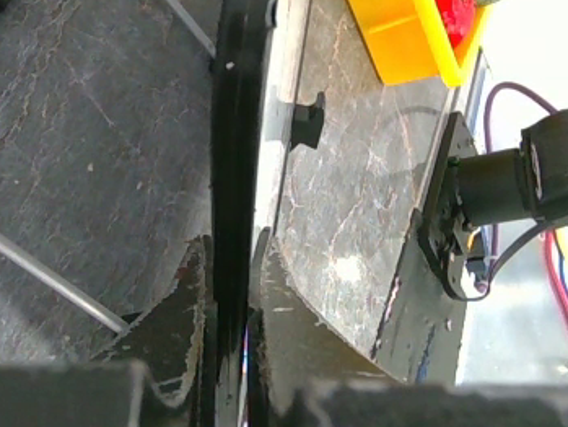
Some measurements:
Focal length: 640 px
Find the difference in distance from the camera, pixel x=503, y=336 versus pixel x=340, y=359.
~57.4 cm
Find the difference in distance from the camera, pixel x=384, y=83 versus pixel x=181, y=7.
~21.3 cm
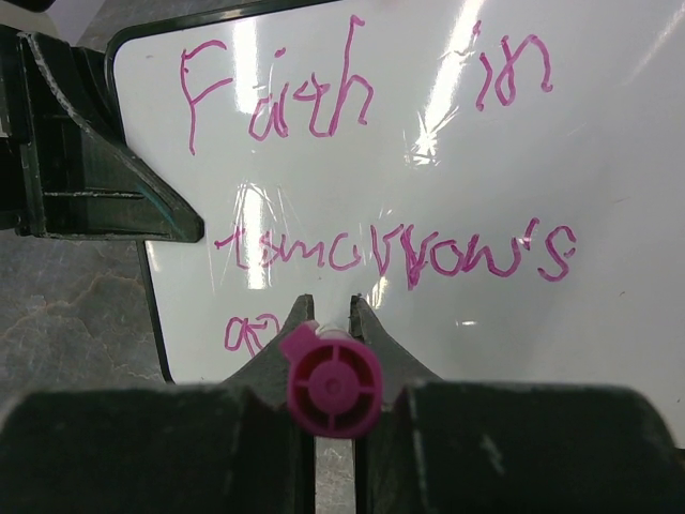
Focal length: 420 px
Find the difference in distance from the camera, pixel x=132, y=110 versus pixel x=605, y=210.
~5.1 cm
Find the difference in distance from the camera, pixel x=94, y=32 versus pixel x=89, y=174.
~31.8 cm
